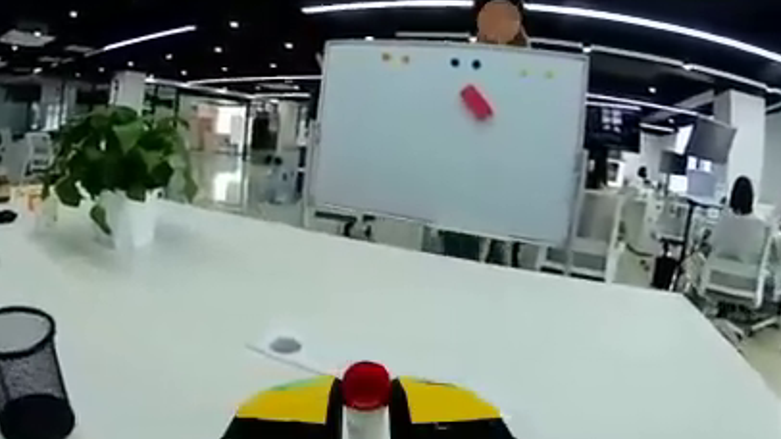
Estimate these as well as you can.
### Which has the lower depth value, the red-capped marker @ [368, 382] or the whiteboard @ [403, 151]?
red-capped marker

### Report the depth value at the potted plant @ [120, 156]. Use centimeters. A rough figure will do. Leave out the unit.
68

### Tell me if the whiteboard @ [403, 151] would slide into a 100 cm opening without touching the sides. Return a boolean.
True

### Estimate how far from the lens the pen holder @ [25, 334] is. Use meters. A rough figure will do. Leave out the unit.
0.26

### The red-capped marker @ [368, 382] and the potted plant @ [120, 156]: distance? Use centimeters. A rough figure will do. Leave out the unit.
74

